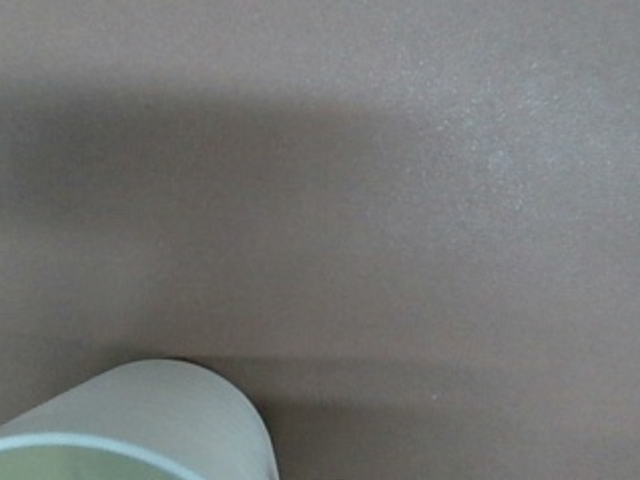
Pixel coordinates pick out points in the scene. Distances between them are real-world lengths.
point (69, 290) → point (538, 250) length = 11.8 centimeters
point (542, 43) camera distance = 18.8 centimeters
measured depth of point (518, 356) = 19.7 centimeters
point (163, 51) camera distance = 18.9 centimeters
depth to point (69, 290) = 19.6 centimeters
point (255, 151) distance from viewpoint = 19.1 centimeters
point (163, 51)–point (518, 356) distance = 11.6 centimeters
